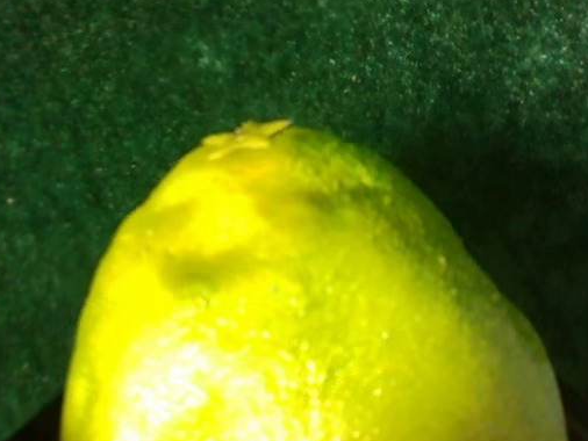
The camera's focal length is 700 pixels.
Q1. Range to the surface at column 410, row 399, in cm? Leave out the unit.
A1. 7.1

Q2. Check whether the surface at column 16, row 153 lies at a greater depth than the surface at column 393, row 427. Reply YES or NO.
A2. YES.

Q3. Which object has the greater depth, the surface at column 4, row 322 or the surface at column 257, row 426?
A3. surface at column 4, row 322

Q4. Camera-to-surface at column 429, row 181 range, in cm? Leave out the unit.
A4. 17.8

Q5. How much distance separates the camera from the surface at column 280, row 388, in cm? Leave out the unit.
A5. 7.1

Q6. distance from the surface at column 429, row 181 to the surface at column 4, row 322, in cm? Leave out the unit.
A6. 11.8

